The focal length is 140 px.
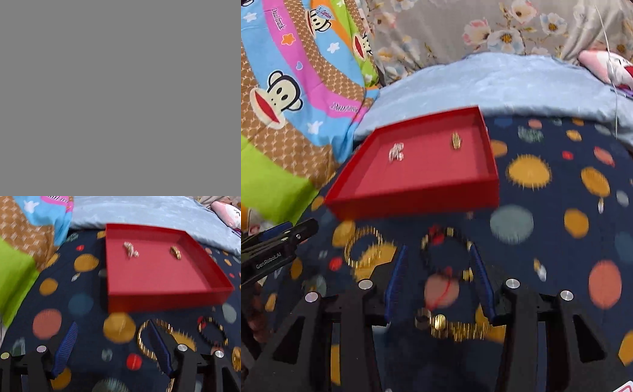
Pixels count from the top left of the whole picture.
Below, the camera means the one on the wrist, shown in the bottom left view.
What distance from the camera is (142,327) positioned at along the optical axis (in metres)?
0.193

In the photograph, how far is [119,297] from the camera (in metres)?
0.171

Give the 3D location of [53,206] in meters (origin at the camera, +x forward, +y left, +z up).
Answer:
(0.331, 0.214, 0.279)

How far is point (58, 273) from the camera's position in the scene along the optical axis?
251 mm

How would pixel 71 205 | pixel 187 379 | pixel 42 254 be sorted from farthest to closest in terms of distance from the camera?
pixel 71 205, pixel 42 254, pixel 187 379

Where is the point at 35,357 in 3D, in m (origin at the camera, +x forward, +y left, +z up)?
(0.062, 0.049, -0.039)

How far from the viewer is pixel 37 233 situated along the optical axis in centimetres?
27.1

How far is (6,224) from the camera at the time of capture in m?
0.182

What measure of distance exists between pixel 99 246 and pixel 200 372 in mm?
325

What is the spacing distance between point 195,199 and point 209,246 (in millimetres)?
883

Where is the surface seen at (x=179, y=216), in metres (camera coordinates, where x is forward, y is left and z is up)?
(0.512, -0.284, 0.354)

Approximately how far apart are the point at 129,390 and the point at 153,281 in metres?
0.195

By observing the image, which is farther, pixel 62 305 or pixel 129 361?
pixel 62 305

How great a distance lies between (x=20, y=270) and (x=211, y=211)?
1368 mm

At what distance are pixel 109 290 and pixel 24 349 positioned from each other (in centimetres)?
15.0

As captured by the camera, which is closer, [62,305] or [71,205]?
[62,305]

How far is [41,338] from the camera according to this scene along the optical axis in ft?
0.535

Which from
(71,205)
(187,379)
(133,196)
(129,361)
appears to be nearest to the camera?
(187,379)

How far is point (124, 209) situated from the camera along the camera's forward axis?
454 millimetres

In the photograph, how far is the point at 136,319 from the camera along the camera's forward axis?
20.1 centimetres

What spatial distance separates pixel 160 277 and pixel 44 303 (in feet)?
0.734

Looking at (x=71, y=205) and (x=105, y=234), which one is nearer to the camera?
(x=105, y=234)

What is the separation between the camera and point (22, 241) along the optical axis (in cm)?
22.4
